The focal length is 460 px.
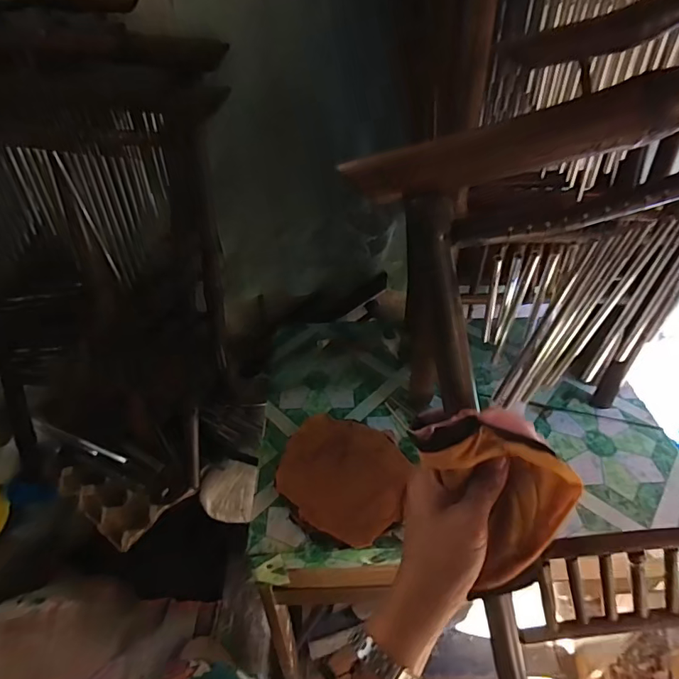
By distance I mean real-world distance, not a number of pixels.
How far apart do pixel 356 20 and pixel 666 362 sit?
2.920ft

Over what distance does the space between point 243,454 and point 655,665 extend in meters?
0.864

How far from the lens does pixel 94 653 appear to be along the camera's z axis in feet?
2.629

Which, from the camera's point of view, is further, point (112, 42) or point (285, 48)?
point (285, 48)

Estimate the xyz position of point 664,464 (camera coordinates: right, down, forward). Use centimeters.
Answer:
(39.7, 15.2, 56.2)

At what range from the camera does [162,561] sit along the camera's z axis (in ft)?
2.948

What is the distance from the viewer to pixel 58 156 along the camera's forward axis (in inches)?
21.03

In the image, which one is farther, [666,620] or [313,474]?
[313,474]

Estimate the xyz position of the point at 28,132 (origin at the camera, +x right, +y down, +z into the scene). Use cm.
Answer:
(-38.2, -25.4, 56.5)

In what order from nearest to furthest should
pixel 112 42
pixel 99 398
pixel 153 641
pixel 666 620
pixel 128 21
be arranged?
pixel 666 620 < pixel 112 42 < pixel 128 21 < pixel 99 398 < pixel 153 641

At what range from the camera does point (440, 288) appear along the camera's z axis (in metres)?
0.320

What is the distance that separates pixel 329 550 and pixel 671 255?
0.506 meters

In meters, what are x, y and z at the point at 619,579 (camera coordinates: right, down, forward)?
(0.352, 0.302, 0.578)

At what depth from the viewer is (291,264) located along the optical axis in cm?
80.1

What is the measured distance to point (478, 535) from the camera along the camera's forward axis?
31.3 cm

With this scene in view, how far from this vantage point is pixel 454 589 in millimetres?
306

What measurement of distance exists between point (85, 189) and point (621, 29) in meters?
0.561

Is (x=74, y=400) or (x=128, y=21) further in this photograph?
(x=74, y=400)

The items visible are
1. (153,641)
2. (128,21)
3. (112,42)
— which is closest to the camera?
(112,42)

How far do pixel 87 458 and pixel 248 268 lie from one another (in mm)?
384

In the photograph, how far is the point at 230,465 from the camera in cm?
74.3

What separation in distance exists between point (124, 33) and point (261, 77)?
171mm

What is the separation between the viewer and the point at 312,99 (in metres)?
0.640
